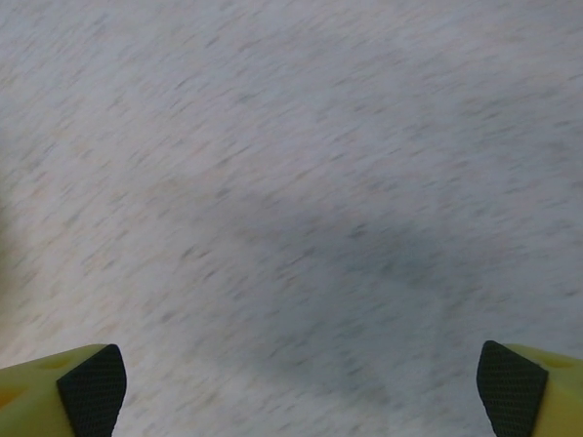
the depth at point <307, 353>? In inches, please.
7.0
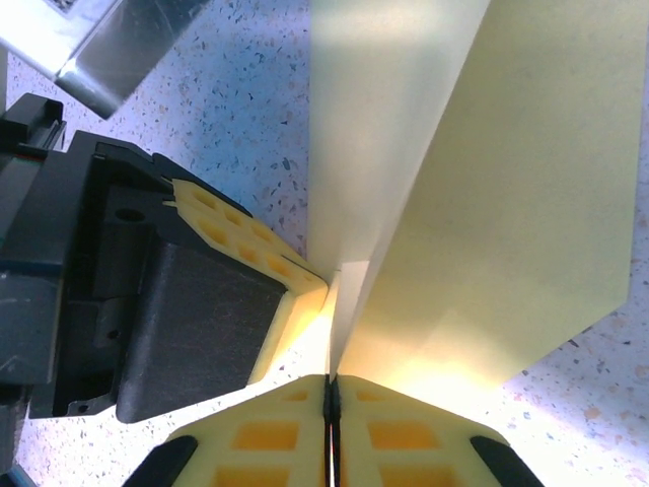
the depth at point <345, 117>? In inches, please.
5.5
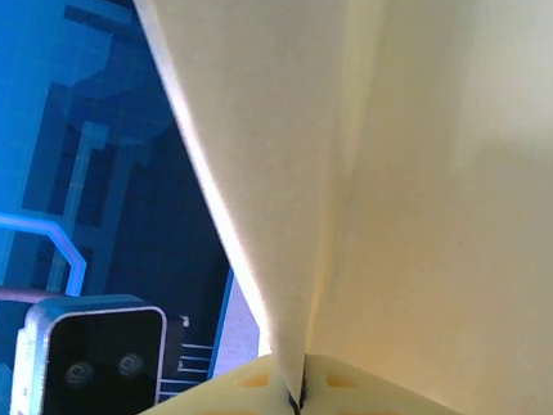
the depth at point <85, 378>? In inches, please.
6.8
